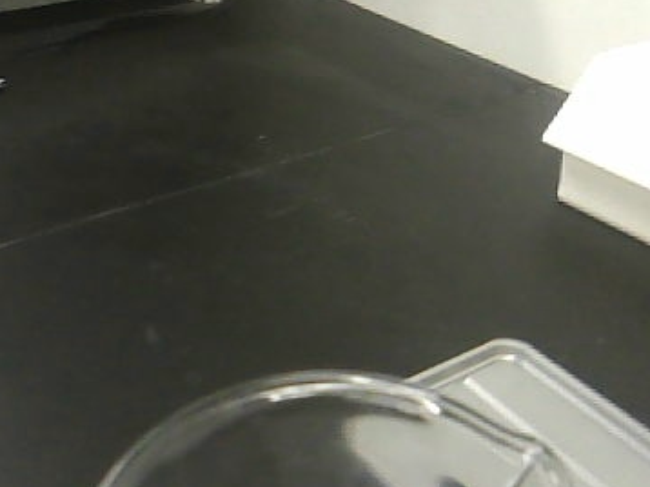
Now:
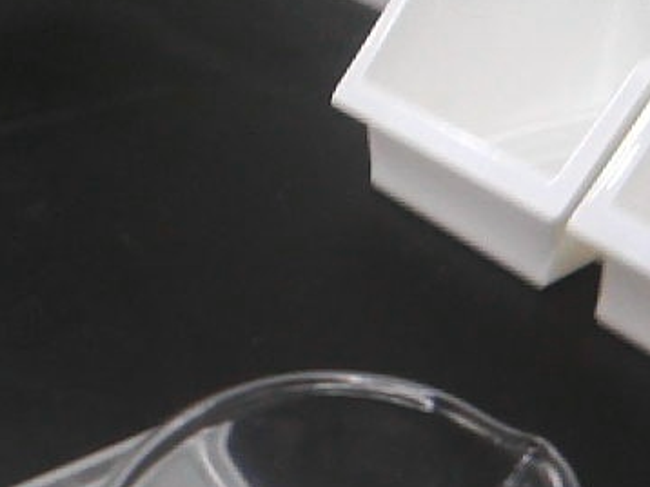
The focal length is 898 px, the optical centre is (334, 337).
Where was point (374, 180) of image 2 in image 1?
[560, 193]
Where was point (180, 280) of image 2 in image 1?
[454, 256]
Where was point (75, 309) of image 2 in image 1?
[397, 273]
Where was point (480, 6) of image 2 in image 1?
[636, 76]
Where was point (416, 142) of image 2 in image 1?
[610, 167]
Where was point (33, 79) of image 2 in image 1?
[283, 120]
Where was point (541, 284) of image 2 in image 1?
out of view
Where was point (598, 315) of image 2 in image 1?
out of view
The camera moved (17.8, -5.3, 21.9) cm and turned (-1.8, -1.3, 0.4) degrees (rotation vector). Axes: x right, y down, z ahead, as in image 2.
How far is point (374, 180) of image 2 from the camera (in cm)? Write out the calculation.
Match in image 1: (560, 193)
Lens distortion: small
Without the rotation = (560, 193) rotated by (1.8, 1.3, -0.4) degrees = (582, 161)
Shift in x = 582 - 374 = 208 px
Pixels from centre = 582 - 334 = 248 px
Depth = (focal length × move right - pixels from centre × move ahead) / shift = (898 × 17.8 - 248 × 21.9) / 208 = (15984.4 - 5431.2) / 208 = 10553.2 / 208 = 50.7 cm
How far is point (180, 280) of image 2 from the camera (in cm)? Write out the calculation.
Match in image 1: (454, 256)
Lens distortion: small
Without the rotation = (454, 256) rotated by (1.8, 1.3, -0.4) degrees = (475, 226)
Shift in x = 475 - 180 = 295 px
Pixels from centre = 475 - 334 = 141 px
Depth = (focal length × move right - pixels from centre × move ahead) / shift = (898 × 17.8 - 141 × 21.9) / 295 = (15984.4 - 3087.9) / 295 = 12896.5 / 295 = 43.7 cm
